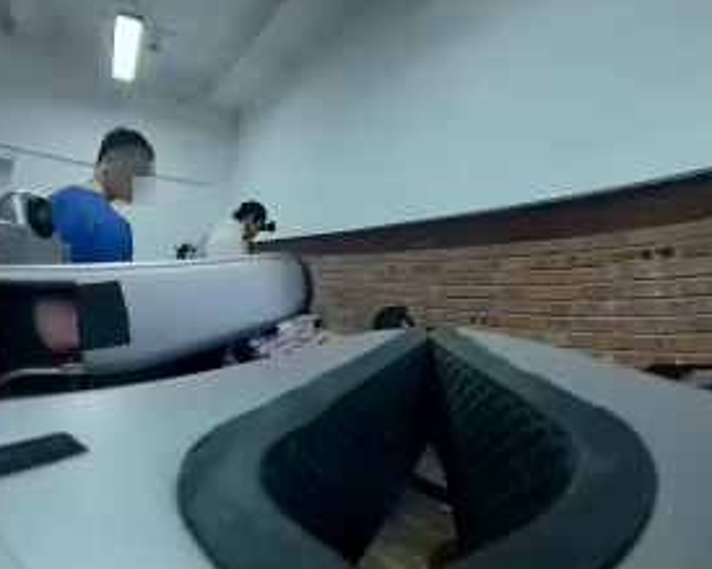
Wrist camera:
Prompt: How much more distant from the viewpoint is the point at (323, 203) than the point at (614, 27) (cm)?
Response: 174 centimeters.

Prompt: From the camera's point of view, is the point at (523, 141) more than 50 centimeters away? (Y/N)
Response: Y.

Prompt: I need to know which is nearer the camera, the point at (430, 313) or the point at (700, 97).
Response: The point at (700, 97).

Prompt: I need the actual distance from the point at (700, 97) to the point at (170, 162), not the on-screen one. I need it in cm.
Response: 476 centimeters.

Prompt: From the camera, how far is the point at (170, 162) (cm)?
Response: 427 centimeters.

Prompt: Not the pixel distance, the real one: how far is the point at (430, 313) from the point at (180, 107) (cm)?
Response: 391 centimeters.

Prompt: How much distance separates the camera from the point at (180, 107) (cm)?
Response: 422 centimeters.

